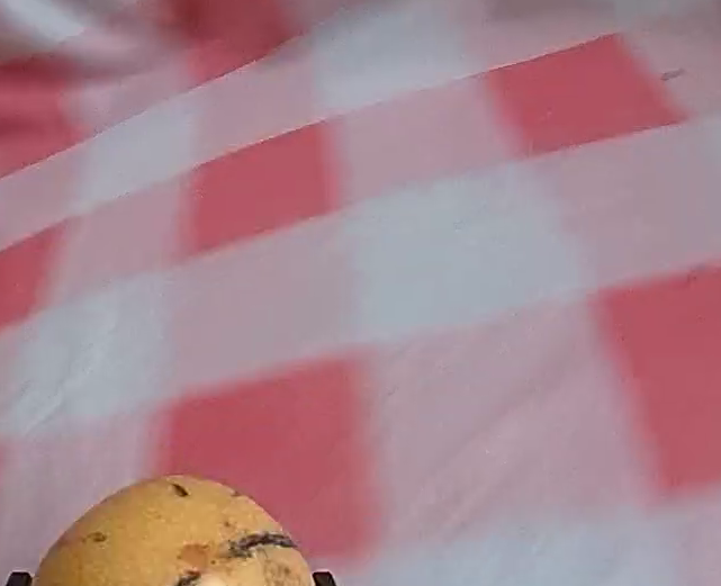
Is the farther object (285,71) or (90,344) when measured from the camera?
(285,71)

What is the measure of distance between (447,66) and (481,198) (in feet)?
0.25

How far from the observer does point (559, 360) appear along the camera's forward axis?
0.491 feet

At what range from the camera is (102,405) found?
0.599 ft

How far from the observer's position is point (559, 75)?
22.3 cm

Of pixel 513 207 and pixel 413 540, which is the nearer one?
pixel 413 540

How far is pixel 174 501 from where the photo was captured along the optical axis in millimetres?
95

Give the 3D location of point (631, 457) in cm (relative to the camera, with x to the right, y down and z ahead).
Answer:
(5.6, 3.0, 12.9)

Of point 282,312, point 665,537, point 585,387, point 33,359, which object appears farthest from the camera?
point 33,359

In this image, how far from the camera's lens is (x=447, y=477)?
13.8cm

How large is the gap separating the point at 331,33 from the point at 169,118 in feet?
0.26

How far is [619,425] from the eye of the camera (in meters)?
0.14

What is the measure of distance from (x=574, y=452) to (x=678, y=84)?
13.6 cm

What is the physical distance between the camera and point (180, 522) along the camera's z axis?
9.1 centimetres

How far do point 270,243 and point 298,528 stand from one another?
95 millimetres

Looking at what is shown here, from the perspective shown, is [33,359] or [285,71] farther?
[285,71]

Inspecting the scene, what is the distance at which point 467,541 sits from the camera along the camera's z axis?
12.7 centimetres

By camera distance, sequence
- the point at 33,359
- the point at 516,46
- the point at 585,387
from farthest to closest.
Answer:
the point at 516,46
the point at 33,359
the point at 585,387

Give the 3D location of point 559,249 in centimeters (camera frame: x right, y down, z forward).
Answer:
(5.1, -1.2, 17.2)

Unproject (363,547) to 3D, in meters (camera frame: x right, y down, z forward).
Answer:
(0.002, 0.050, 0.132)

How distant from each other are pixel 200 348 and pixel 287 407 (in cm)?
3.7

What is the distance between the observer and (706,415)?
5.12 inches
